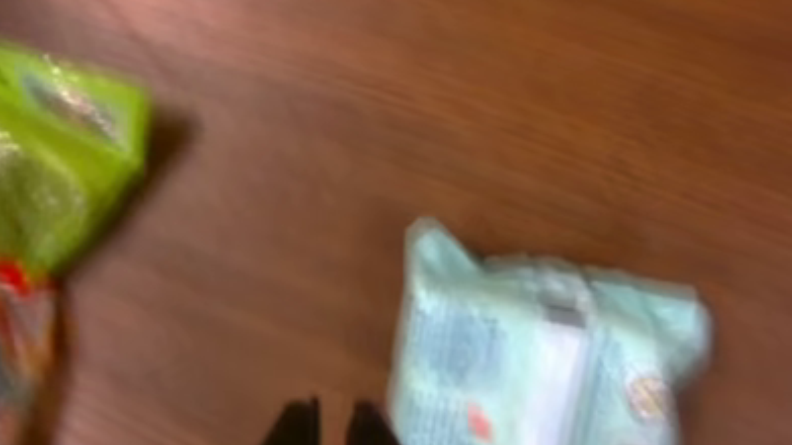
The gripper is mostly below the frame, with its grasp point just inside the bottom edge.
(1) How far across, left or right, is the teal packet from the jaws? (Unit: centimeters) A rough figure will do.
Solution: right: 6 centimeters
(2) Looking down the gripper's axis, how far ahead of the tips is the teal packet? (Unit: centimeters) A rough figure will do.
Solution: 8 centimeters
